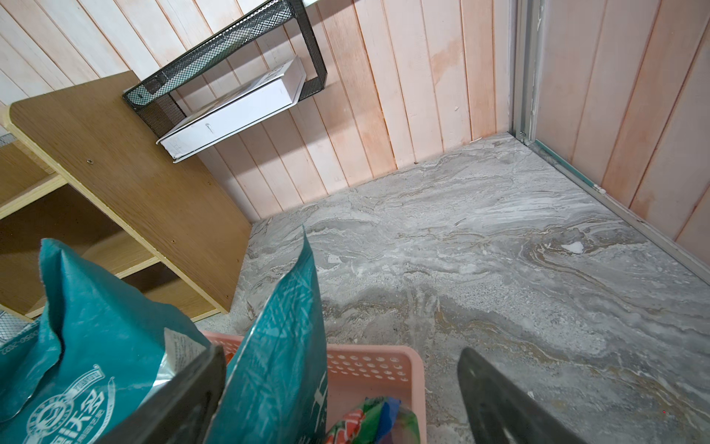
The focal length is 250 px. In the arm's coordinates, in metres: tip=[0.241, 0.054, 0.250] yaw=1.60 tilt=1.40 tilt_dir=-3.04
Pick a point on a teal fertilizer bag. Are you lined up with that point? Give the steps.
Teal fertilizer bag: pixel (109, 343)
Spot straight below the gripper: below the image
Offset right in the image: about -0.207 m
Offset up in the image: about 0.055 m
Image right, in the arm's axes = (cos(yaw), sin(yaw)) = (cos(1.60), sin(1.60)) = (-0.029, 1.000)
Image up, in the arm's axes = (-sin(yaw), cos(yaw)) = (-1.000, -0.029)
Move = offset right * image right + offset up * image up = -0.207 * (-0.029, 1.000) + 0.055 * (-1.000, -0.029) = (-0.049, -0.209) m
Goal = tip + move = (0.241, 0.054) + (-0.049, -0.209) = (0.192, -0.155) m
Distance to move = sqrt((-0.049)^2 + (-0.209)^2) = 0.215 m
Lined up (within 0.02 m)? 0.215 >= 0.02, so no
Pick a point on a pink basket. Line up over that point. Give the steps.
Pink basket: pixel (368, 370)
Spot straight below the gripper: below the image
Offset right in the image: about -0.056 m
Offset up in the image: about 0.086 m
Image right, in the arm's axes = (cos(yaw), sin(yaw)) = (cos(1.60), sin(1.60)) = (-0.029, 1.000)
Image up, in the arm's axes = (-sin(yaw), cos(yaw)) = (-1.000, -0.029)
Move = offset right * image right + offset up * image up = -0.056 * (-0.029, 1.000) + 0.086 * (-1.000, -0.029) = (-0.084, -0.058) m
Goal = tip + move = (0.241, 0.054) + (-0.084, -0.058) = (0.157, -0.004) m
Distance to move = sqrt((-0.084)^2 + (-0.058)^2) = 0.102 m
Lined up before moving (within 0.02 m)? 0.102 >= 0.02, so no
